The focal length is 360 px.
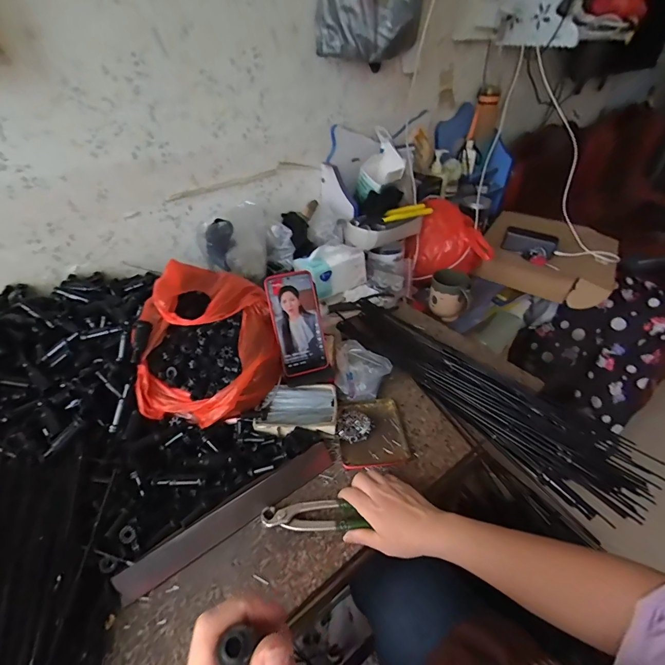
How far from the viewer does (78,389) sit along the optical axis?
0.52 meters

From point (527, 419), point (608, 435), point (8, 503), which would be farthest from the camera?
point (608, 435)

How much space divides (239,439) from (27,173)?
547mm

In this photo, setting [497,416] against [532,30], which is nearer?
[497,416]

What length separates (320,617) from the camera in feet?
3.35

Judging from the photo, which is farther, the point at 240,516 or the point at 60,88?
the point at 60,88

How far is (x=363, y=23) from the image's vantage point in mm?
704

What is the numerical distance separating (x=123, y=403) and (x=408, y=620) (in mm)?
508

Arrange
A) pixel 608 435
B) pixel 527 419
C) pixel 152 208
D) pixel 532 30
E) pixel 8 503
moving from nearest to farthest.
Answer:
pixel 8 503 < pixel 527 419 < pixel 152 208 < pixel 532 30 < pixel 608 435

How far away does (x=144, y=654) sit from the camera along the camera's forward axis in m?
0.37

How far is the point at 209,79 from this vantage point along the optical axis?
0.68 meters

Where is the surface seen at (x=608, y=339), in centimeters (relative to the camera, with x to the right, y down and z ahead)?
(87.5, 2.4, 114.2)

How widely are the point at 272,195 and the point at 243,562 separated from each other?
2.459 feet

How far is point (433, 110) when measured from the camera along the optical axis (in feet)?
3.57

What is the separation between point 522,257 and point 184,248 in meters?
0.87

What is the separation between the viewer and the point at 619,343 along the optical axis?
3.675 feet

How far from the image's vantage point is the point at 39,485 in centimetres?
43.7

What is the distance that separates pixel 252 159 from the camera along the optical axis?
2.624 feet

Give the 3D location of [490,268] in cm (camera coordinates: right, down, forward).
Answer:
(42.4, -17.2, 96.9)

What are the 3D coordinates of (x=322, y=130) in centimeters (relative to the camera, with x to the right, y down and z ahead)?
(-2.4, -49.3, 88.0)

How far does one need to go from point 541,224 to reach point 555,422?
2.353ft

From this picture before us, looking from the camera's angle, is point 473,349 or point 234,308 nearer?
point 234,308

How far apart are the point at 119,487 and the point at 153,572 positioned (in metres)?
0.11
